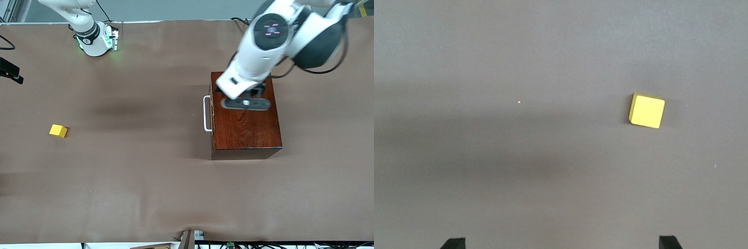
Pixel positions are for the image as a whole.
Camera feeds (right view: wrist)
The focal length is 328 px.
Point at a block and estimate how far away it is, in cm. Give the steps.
Location: (648, 110)
Opposite edges: (629, 107), (663, 114)
Apparent span = sqrt((663 - 629)^2 + (114 - 107)^2) = 35 px
Physical span ≈ 5.8 cm
Depth = focal length * physical span / apparent span = 328 * 5.8 / 35 = 54.4 cm
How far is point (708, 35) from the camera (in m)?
0.58
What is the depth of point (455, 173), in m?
0.64
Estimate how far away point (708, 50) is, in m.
0.58
